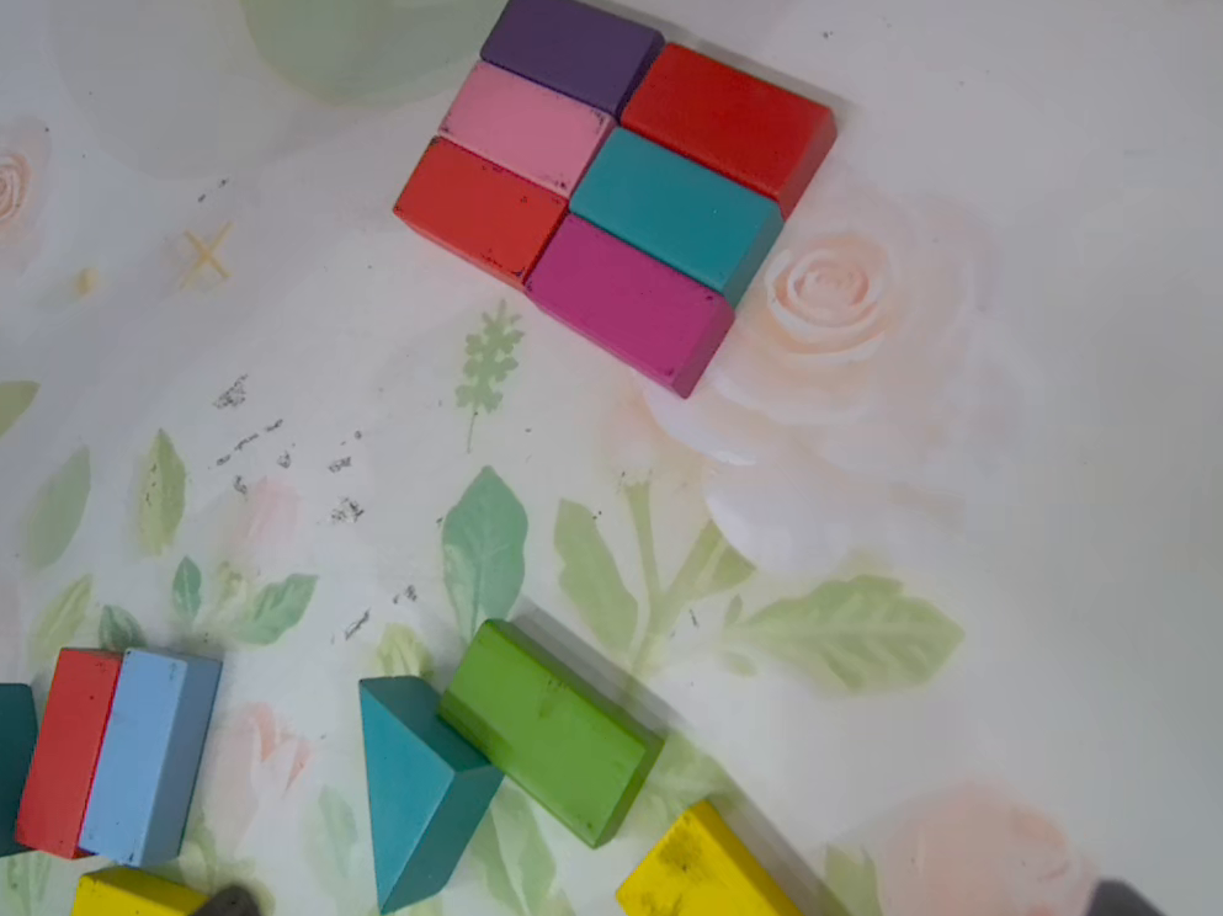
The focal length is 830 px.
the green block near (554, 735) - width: 1.2 in
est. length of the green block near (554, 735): 2.4 in
